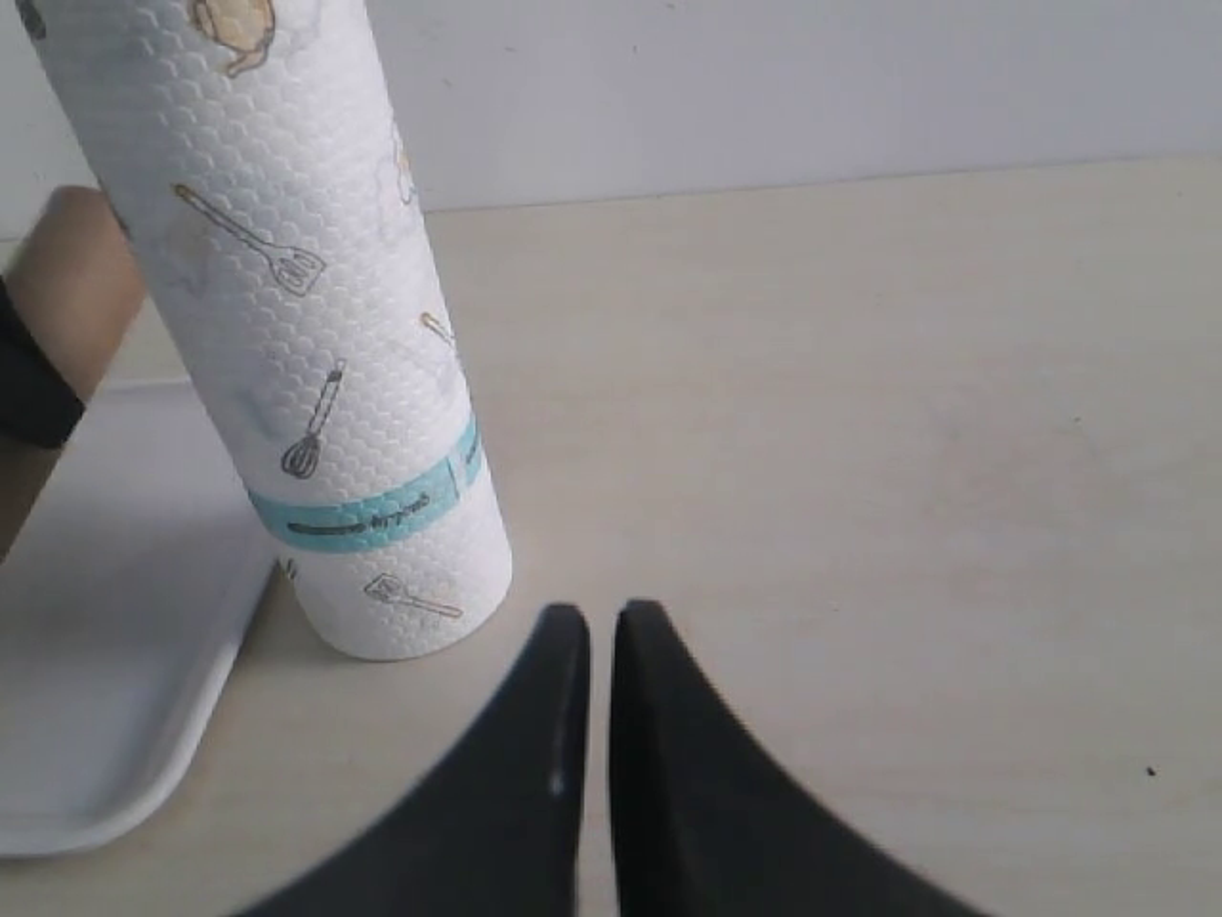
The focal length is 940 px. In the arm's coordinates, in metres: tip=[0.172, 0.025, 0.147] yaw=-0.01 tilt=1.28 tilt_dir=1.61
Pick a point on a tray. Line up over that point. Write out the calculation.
Tray: at (134, 574)
Where the gripper would land: below the image
Offset right in the image ≈ -0.216 m
Offset up in the image ≈ 0.198 m
Image right, in the arm's axes = (cos(yaw), sin(yaw)) = (cos(-0.01), sin(-0.01)) = (1.000, -0.010)
Image up, in the arm's axes = (-sin(yaw), cos(yaw)) = (0.010, 1.000)
Move = offset right · image right + offset up · image up = -0.216 · (1.000, -0.010) + 0.198 · (0.010, 1.000) = (-0.214, 0.200) m
New position = tip + move = (0.172, 0.025) + (-0.214, 0.200) = (-0.042, 0.225) m
Distance to move = √((-0.214)² + 0.200²) = 0.293 m
Lined up before moving (within 0.02 m)? 0.293 ≥ 0.02, so no
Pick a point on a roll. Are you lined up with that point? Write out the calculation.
Roll: at (235, 125)
Where the gripper would land: below the image
Offset right in the image ≈ -0.085 m
Offset up in the image ≈ 0.146 m
Image right, in the arm's axes = (cos(yaw), sin(yaw)) = (cos(-0.01), sin(-0.01)) = (1.000, -0.010)
Image up, in the arm's axes = (-sin(yaw), cos(yaw)) = (0.010, 1.000)
Move = offset right · image right + offset up · image up = -0.085 · (1.000, -0.010) + 0.146 · (0.010, 1.000) = (-0.084, 0.147) m
New position = tip + move = (0.172, 0.025) + (-0.084, 0.147) = (0.088, 0.172) m
Distance to move = √((-0.084)² + 0.147²) = 0.169 m
Lined up (within 0.02 m)? 0.169 ≥ 0.02, so no
